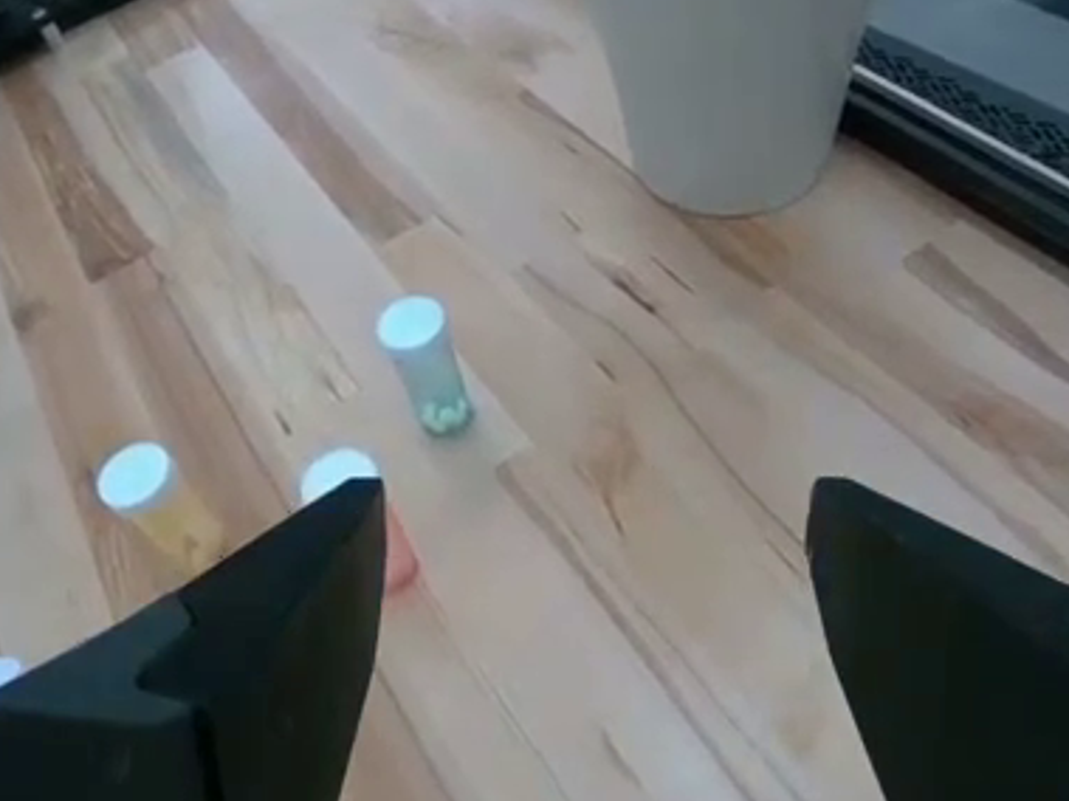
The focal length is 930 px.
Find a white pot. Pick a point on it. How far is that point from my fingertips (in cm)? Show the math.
Where the fingertips would meet: at (601, 512), depth ≈ 10.9 cm
White pot: at (729, 35), depth ≈ 34.9 cm
Ahead = object depth − fingertip depth = 34.9 − 10.9 = 24.0 cm
Right of the fingertips ≈ 7.2 cm
Down from the fingertips ≈ -14.0 cm
Straight-line distance = √(ahead² + right² + down²) = √(24.0² + 7.2² + (-14.0)²) = 28.7 cm
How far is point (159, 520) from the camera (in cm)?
33.1
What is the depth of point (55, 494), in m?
0.407
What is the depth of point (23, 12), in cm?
65.8
